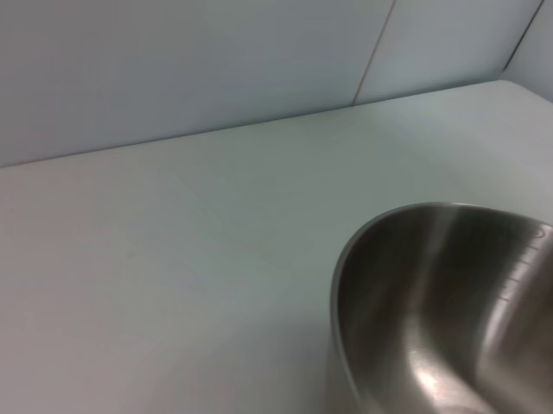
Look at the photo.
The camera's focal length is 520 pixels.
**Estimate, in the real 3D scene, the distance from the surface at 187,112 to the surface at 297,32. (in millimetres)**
119mm

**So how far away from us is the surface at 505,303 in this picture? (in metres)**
0.318m

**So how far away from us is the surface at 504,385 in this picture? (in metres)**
0.311m

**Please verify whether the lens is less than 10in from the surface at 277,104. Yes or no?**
no

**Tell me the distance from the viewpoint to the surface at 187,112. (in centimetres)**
43.7cm

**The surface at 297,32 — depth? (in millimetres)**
457mm

